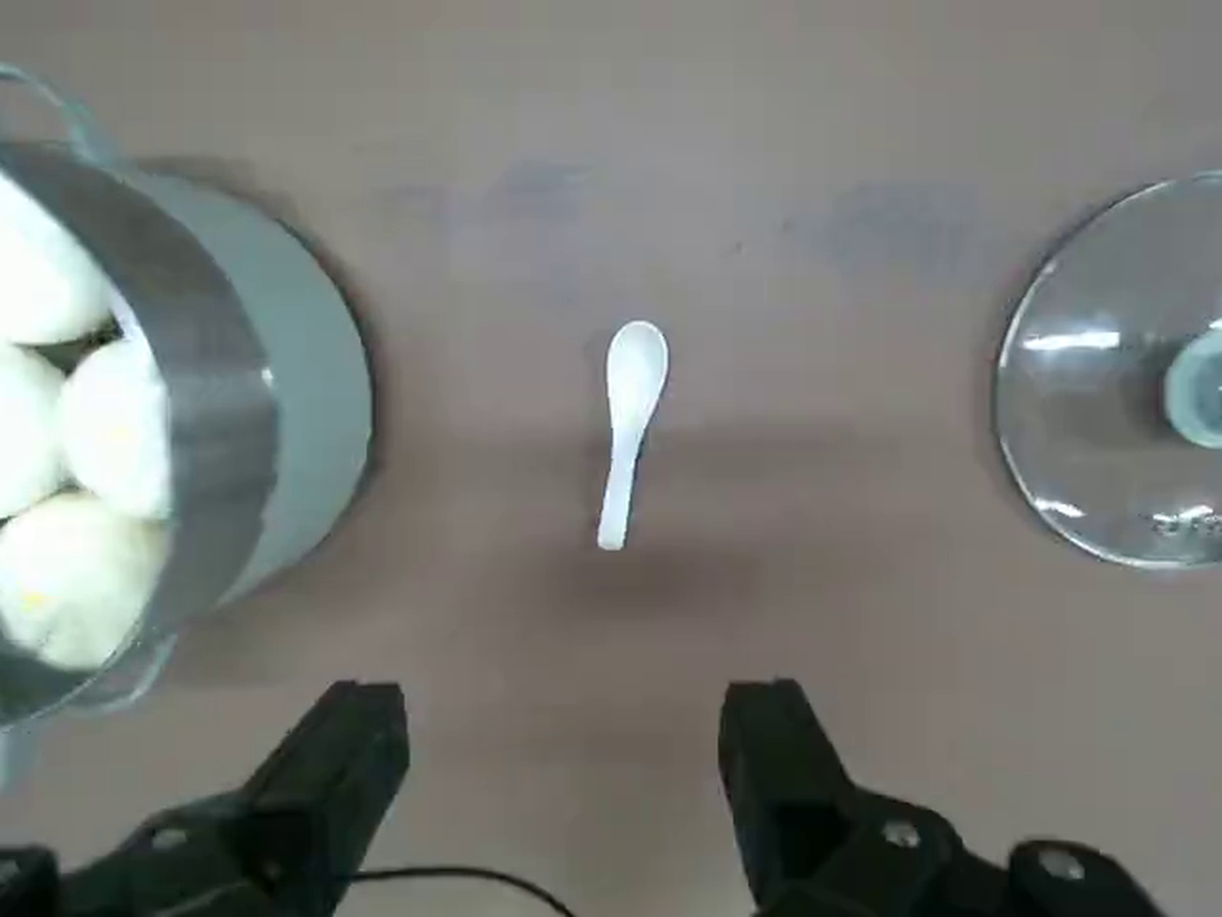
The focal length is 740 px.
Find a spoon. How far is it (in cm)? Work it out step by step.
Position in the image: (627, 432)
Opposite edges: (630, 510), (639, 321)
Size in the image = √((639 - 630)² + (510 - 321)²) = 189 px
True size ≈ 12.0 cm
Distance = focal length · true size / size in the image = 740 · 12.0 / 189 = 47.0 cm
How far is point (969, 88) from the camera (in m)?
0.422
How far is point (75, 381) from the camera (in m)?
0.300
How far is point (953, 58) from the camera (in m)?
0.419
